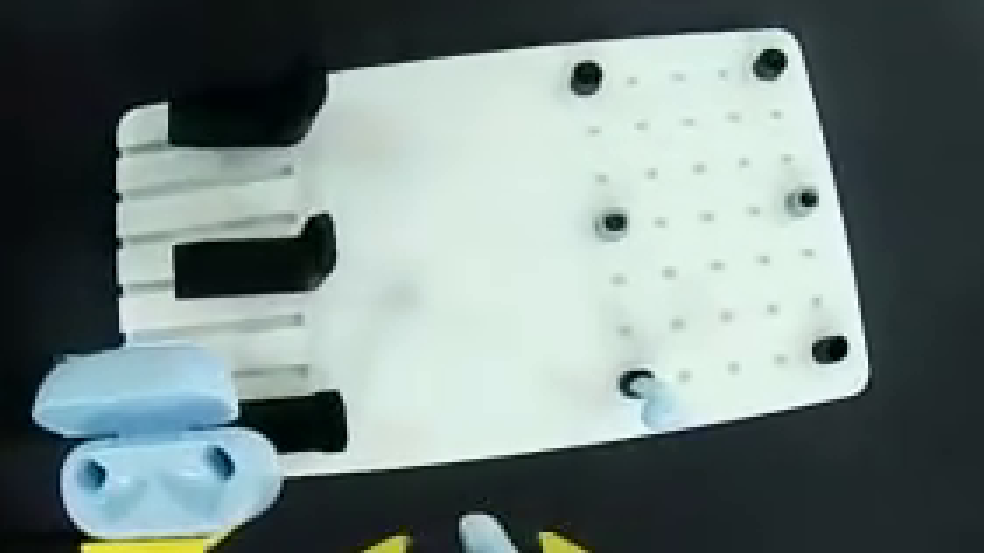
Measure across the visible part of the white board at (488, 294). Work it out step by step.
Actual size ≈ 15.6 cm
Edges: (458, 57), (509, 453)
Size in the image = √((509 - 458)² + (453 - 57)²) = 399 px
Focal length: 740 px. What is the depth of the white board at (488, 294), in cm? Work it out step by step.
Depth = focal length · actual size / size in the image = 740 · 15.6 / 399 = 28.9 cm
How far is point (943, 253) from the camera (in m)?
0.284
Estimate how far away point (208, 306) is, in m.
0.274
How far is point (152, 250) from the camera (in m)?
0.277
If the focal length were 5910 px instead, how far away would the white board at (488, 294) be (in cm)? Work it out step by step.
Depth = focal length · actual size / size in the image = 5910 · 15.6 / 399 = 231.1 cm
